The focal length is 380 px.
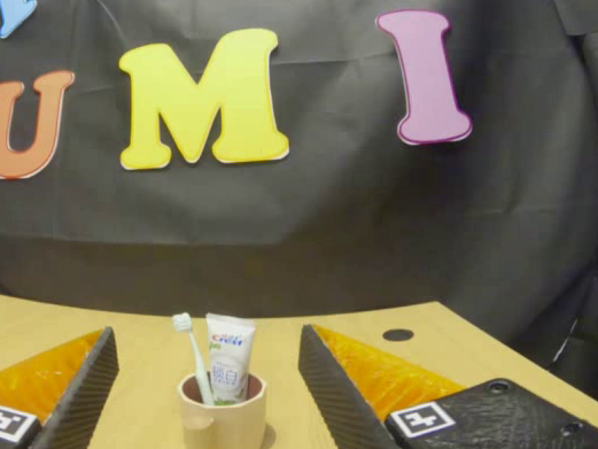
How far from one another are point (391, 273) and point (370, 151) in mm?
267

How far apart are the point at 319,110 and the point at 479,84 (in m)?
0.33

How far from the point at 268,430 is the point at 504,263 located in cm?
54.6

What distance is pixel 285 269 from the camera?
70.1cm

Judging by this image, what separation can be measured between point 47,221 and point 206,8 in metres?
0.67

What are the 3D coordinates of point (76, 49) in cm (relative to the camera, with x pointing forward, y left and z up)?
(69.7, 54.5, 49.2)

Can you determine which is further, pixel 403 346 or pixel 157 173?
pixel 157 173

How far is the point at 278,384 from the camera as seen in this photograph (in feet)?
1.53

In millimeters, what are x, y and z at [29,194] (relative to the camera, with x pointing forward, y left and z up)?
(684, 619, 58)

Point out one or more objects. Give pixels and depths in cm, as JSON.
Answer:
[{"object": "tan cup", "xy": [225, 431], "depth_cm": 26.3}, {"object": "white toothpaste tube", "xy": [231, 361], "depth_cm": 28.9}]

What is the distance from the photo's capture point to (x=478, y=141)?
0.62 metres

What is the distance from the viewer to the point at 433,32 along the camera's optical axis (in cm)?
58.8

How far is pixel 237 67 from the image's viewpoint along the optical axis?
67.0 cm

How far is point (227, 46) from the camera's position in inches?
26.40

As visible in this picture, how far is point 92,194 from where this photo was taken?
2.259ft

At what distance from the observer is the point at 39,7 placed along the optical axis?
0.69 metres

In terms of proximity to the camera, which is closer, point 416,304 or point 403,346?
point 403,346

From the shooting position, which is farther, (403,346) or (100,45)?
(100,45)
